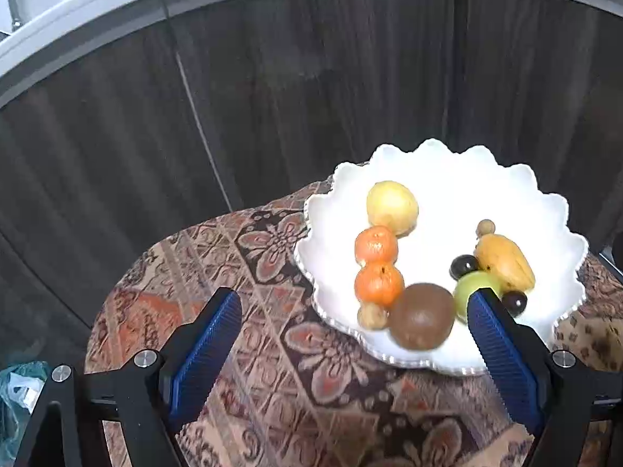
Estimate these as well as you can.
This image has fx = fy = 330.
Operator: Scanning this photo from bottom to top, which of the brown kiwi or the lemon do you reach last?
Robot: the lemon
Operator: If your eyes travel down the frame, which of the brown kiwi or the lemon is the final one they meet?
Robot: the brown kiwi
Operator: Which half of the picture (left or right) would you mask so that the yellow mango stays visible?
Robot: left
